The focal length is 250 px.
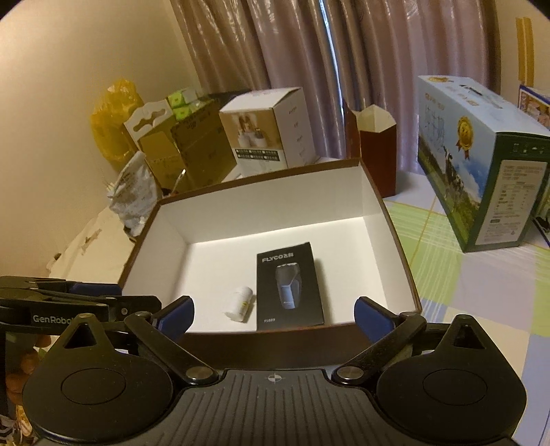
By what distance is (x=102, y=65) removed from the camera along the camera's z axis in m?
1.050

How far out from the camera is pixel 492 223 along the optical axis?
266 millimetres

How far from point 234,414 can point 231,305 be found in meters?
0.307

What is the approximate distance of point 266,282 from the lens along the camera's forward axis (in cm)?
33.0

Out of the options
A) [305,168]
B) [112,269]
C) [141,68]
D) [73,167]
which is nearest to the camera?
[305,168]

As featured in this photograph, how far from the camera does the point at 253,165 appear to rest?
1.782 feet

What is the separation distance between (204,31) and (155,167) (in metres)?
1.068

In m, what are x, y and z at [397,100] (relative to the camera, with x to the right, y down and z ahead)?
(0.613, -0.683, 1.046)

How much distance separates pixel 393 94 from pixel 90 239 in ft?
5.960

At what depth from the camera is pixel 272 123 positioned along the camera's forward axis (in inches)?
17.13

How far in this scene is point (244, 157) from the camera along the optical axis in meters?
0.539

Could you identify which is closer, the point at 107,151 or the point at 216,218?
the point at 216,218

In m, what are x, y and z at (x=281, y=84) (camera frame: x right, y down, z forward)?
(0.041, -0.885, 1.303)

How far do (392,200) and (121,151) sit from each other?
1451 mm

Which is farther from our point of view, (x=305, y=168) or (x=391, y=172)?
(x=391, y=172)

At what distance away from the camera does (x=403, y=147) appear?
4.011 ft

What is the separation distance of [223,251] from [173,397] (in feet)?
1.355

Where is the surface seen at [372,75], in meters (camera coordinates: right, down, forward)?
(0.483, -0.803, 1.023)

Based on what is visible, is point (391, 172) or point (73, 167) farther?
point (73, 167)

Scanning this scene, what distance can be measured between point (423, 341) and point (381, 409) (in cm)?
4.5

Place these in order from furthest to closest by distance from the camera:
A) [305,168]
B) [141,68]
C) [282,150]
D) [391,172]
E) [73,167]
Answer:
[141,68] > [73,167] > [282,150] > [391,172] > [305,168]

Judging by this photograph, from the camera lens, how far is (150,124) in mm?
1243

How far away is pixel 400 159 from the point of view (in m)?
1.289
